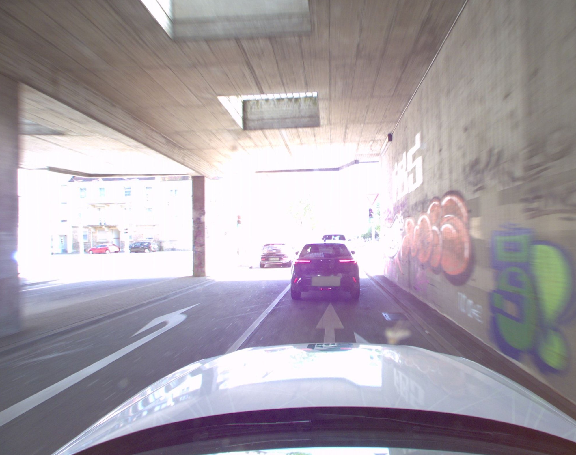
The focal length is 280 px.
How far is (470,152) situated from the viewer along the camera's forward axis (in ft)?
12.4

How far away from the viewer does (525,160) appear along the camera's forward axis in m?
2.62

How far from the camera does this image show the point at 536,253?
2.47m

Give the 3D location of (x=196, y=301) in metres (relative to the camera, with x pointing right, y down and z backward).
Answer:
(-2.20, 1.84, -7.34)

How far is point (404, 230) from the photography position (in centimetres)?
743

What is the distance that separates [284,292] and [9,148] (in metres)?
6.12

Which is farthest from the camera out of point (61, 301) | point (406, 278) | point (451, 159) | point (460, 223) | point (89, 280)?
point (89, 280)

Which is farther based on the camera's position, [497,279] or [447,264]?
[447,264]

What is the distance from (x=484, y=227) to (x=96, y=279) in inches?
584

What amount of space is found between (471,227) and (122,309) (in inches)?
275

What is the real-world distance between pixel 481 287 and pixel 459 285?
670 mm

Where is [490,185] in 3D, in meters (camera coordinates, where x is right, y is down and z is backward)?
(2.60, -0.53, -3.26)

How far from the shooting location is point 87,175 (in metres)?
15.0

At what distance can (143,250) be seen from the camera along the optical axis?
1715 inches

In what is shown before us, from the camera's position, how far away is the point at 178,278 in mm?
11281

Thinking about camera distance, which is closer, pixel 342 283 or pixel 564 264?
pixel 564 264

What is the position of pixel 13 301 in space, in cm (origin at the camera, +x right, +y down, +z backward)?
(-422, 116, -501)

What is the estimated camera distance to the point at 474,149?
12.0ft

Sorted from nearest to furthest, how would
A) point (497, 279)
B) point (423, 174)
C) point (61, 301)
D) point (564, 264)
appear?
point (564, 264) < point (497, 279) < point (423, 174) < point (61, 301)

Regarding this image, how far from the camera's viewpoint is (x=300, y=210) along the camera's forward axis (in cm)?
5107

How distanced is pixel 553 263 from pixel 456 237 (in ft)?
6.67

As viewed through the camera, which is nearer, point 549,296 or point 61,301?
point 549,296

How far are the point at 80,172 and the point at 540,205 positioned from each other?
17332 mm
